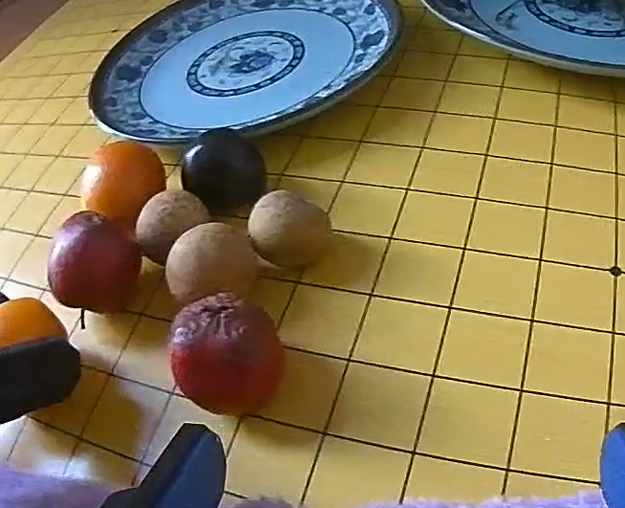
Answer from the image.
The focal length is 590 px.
Checking the spot at pixel (184, 28) against the spot at pixel (238, 152), the one with less depth is the spot at pixel (238, 152).
In this image, the depth of the spot at pixel (448, 136) is roughly 0.210 m.
In camera coordinates, the spot at pixel (365, 163) has a depth of 0.209 m.
